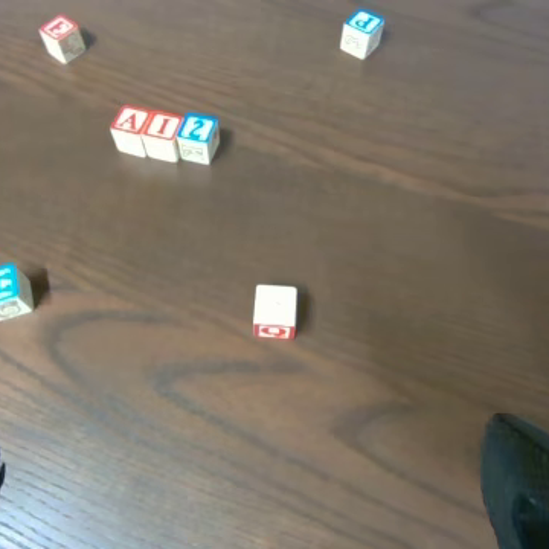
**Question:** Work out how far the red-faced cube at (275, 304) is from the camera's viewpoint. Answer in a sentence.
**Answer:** From where the picture was taken, the red-faced cube at (275, 304) is about 35.9 cm away.

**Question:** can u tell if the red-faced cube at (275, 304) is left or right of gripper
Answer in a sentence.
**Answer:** Aligning the TCP with the red-faced cube at (275, 304) requires a shift to the right.

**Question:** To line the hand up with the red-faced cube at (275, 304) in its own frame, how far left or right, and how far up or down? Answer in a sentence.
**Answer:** In the tool frame, pointing the fingers straight at the red-faced cube at (275, 304) calls for a shift of 3.0 cm right and 9.9 cm down.

